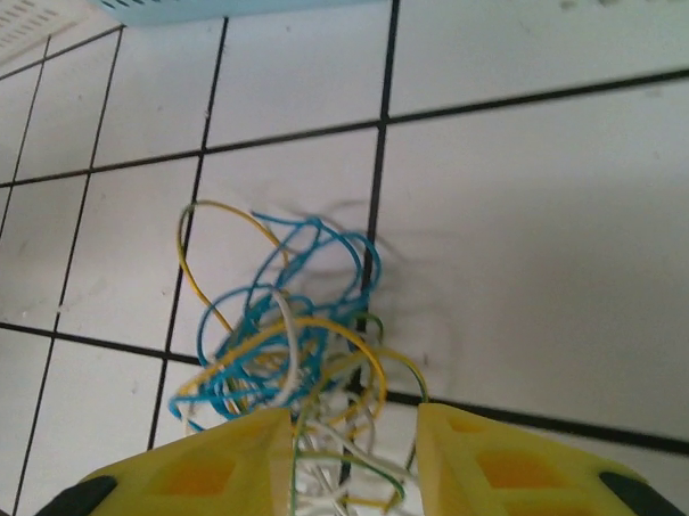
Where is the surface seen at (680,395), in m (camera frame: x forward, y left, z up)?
(0.111, -0.084, -0.034)

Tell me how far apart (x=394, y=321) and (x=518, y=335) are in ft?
0.132

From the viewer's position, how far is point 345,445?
13.6 centimetres

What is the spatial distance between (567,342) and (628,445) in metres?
0.029

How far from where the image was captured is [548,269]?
13.2cm

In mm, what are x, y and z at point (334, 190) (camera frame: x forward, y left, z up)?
(178, 4, 26)

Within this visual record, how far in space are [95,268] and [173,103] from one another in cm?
10.2

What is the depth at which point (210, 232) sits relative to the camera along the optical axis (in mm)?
208

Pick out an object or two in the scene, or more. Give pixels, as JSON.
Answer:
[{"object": "cables", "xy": [292, 329]}]

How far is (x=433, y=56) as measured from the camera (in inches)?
6.62

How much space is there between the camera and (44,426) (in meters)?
0.242

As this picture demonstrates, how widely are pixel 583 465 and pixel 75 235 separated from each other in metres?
0.287

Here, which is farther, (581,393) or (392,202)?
(392,202)

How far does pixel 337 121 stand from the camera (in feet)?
0.605

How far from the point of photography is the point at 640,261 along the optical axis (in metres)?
0.121

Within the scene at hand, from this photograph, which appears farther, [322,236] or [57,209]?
[57,209]

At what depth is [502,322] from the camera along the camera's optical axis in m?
0.136

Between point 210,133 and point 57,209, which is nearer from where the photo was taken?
point 210,133
